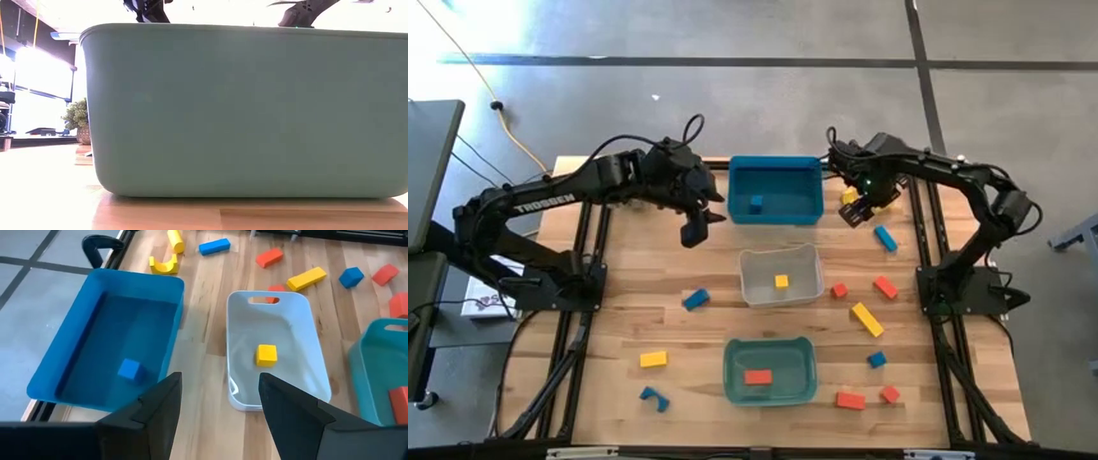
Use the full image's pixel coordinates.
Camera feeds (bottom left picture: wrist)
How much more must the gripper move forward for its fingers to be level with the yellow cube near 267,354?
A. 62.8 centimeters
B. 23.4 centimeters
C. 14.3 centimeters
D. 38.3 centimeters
B
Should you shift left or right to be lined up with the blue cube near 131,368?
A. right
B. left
B
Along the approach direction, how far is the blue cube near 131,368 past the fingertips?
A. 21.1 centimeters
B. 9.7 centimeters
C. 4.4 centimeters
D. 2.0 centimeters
A
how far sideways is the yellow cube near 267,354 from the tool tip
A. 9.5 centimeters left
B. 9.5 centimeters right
B
